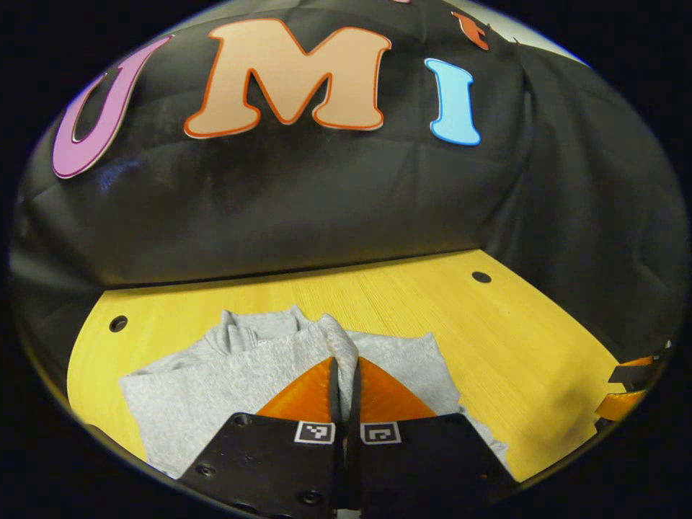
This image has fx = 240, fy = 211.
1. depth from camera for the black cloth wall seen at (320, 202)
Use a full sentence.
The camera is separated from the black cloth wall seen at (320, 202) by 15.8 inches.
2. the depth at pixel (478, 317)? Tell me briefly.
Pixel (478, 317) sits 14.3 inches from the camera.
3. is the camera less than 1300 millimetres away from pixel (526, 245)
yes
